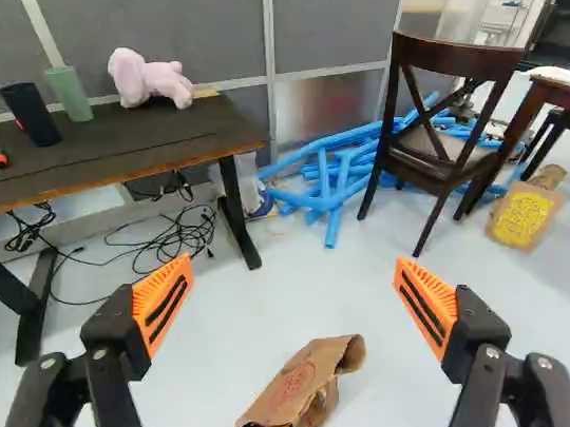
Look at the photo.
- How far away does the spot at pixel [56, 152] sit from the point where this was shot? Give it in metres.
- 0.728 metres
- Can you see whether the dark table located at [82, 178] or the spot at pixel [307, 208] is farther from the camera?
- the spot at pixel [307, 208]
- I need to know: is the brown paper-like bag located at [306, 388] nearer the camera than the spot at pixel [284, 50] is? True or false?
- true
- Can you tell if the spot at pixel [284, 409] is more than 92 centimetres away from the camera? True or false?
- false
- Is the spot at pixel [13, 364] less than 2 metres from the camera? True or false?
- true
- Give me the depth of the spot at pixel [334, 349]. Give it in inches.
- 26.9 inches
